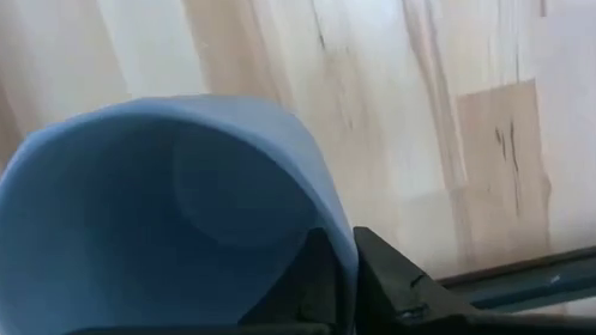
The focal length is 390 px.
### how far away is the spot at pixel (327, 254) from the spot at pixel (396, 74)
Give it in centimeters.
Just about 15.1cm.

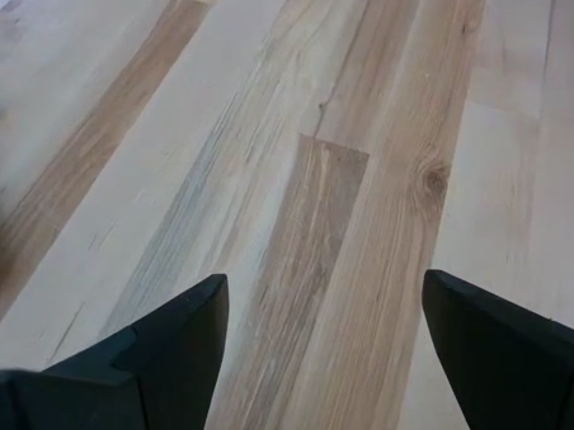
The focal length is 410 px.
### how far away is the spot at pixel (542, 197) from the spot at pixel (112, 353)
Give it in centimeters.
Just about 22.6cm.

